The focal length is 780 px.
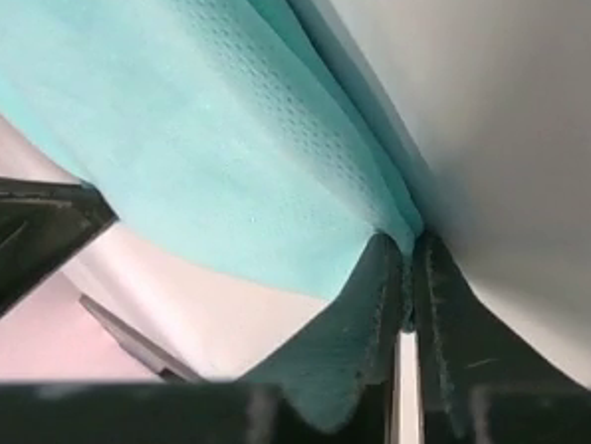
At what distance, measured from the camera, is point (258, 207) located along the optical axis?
0.601 ft

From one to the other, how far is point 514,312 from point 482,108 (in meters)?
0.054

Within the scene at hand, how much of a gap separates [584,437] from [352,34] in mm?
103

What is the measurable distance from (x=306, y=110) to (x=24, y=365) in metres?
0.819

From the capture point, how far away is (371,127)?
0.147m

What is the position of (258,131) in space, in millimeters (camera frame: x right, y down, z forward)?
(-7, -19, 157)

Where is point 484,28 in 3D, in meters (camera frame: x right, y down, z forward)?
(0.027, -0.028, 0.106)

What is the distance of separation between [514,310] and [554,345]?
0.035 feet

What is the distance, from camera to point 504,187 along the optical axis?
127 mm

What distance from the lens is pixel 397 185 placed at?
151 mm

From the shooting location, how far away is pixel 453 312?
10.9 cm

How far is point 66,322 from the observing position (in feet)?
2.943

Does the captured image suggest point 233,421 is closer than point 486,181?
Yes

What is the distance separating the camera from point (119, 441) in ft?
0.134

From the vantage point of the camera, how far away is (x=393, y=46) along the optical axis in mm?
124

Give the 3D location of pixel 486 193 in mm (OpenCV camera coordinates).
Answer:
(33, -5, 132)

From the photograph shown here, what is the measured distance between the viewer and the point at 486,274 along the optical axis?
0.496ft

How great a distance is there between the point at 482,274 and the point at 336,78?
0.049 meters
